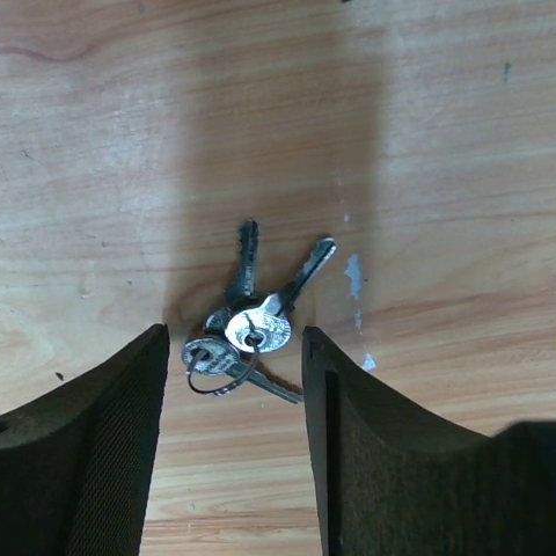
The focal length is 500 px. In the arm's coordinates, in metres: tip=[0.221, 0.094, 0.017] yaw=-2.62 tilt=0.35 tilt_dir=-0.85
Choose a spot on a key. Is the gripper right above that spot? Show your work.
Key: at (265, 317)
Spot straight below the gripper: (236, 340)
Offset right in the picture: about 0.009 m
Offset up in the picture: about 0.008 m
Picture right, in the arm's axes = (cos(yaw), sin(yaw)) = (cos(-2.62), sin(-2.62)) = (-0.867, -0.498)
Picture up, in the arm's axes = (-sin(yaw), cos(yaw)) = (0.498, -0.867)
Move = offset right * picture right + offset up * picture up = 0.009 * (-0.867, -0.498) + 0.008 * (0.498, -0.867) = (-0.004, -0.011) m
Target = tip + move = (0.221, 0.094) + (-0.004, -0.011) = (0.217, 0.083) m
Distance to move = sqrt((-0.004)^2 + (-0.011)^2) = 0.012 m
Lined up (within 0.02 m)? 0.012 < 0.02, so yes
